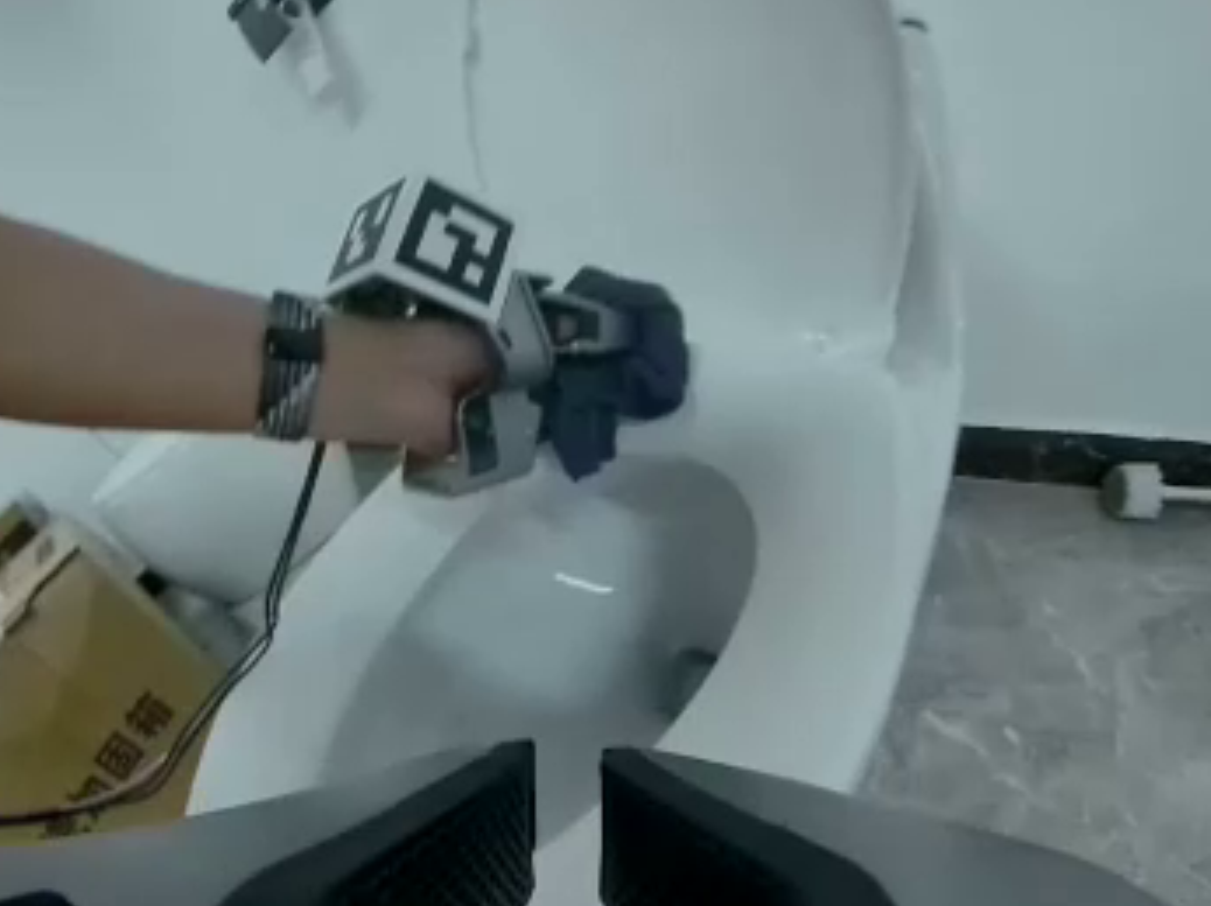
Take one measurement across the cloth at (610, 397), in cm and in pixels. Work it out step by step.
Real size ≈ 13.5 cm
Endpoints: (589, 474), (643, 283)
Size in pixels = √((643 - 589)² + (474 - 283)²) = 198 px
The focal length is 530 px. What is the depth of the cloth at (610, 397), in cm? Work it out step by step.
Depth = focal length × real size / size in pixels = 530 × 13.5 / 198 = 36.1 cm
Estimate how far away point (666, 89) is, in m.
0.32
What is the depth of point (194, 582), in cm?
110.6
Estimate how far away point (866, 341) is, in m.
0.30
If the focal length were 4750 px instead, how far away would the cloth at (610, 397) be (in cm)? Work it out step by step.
Depth = focal length × real size / size in pixels = 4750 × 13.5 / 198 = 323.9 cm
